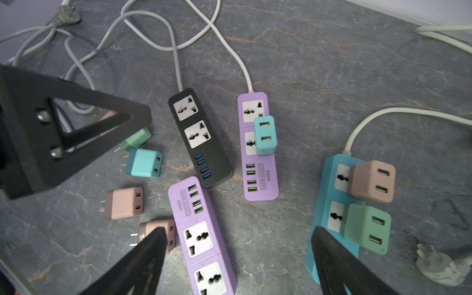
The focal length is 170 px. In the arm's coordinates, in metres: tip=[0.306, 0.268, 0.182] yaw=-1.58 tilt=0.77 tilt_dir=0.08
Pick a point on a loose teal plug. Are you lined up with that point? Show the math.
Loose teal plug: pixel (145, 163)
Where the gripper would land if it went straight down: (246, 211)
Gap right in the picture ≈ -0.158 m
Gap up in the picture ≈ 0.069 m
Picture right, in the arm's axes = (cos(yaw), sin(yaw)) = (cos(-1.58), sin(-1.58)) = (-0.009, -1.000)
Picture up, in the arm's axes = (-sin(yaw), cos(yaw)) = (1.000, -0.009)
Move = gap right × picture right + gap up × picture up = -0.158 × (-0.009, -1.000) + 0.069 × (1.000, -0.009) = (0.070, 0.157) m
New position = tip + move = (0.306, 0.268) + (0.070, 0.157) = (0.376, 0.425) m
Length of the move = √(0.070² + 0.157²) = 0.172 m
Lined up (within 0.02 m)? 0.172 ≥ 0.02, so no
